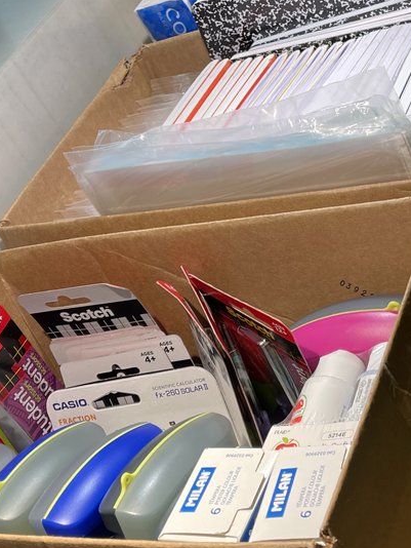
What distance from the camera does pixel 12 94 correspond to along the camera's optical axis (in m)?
1.19

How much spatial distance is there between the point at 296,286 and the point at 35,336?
0.31 meters

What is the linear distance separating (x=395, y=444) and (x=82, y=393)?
0.45 m

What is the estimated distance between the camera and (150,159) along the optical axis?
1.02m

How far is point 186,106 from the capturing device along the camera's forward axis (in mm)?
1168

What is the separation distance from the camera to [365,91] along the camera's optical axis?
3.11 ft

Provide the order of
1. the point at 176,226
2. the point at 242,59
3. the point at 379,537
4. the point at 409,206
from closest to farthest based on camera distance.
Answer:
the point at 379,537
the point at 409,206
the point at 176,226
the point at 242,59

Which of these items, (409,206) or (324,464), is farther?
(409,206)

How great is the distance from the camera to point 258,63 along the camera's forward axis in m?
1.19

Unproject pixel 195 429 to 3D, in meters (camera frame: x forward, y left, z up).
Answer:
(0.85, 0.01, -0.13)

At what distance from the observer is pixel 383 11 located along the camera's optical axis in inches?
45.1

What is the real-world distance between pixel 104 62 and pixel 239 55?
0.20 m

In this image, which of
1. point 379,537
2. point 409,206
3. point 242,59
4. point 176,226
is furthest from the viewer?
point 242,59

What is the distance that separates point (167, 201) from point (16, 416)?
26 cm

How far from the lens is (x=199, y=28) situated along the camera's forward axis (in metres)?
1.29

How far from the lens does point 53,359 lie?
1.10 metres

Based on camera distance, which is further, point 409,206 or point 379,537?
point 409,206

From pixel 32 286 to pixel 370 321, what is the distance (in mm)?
378

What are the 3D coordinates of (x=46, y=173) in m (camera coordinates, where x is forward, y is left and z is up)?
(1.13, 0.17, 0.11)

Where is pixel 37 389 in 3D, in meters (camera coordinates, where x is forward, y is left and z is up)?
(1.07, 0.17, -0.12)

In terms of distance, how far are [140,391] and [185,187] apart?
8.1 inches

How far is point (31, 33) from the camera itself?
1.24 m
